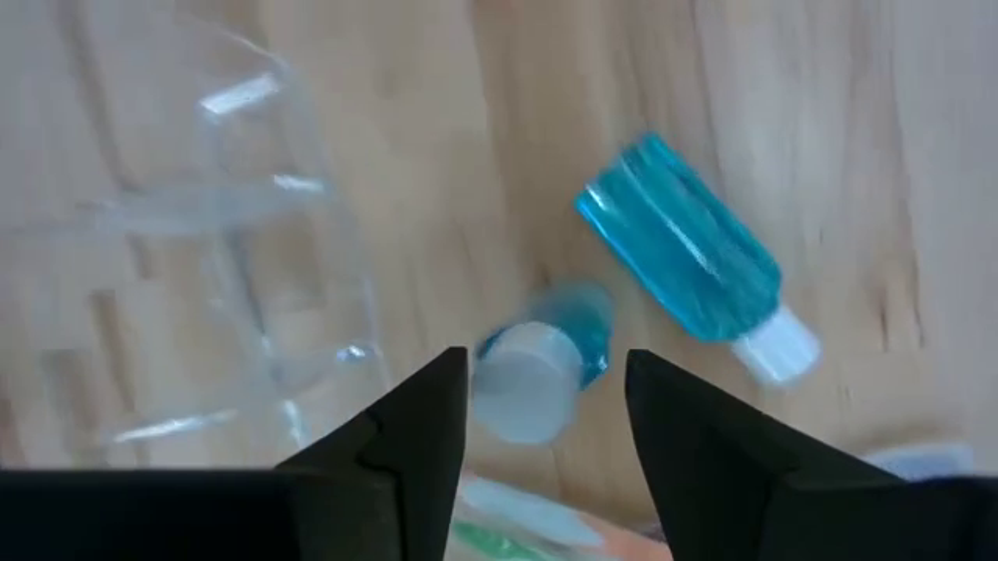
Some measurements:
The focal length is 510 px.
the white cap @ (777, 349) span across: 2.2cm.
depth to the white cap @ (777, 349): 15.8cm.
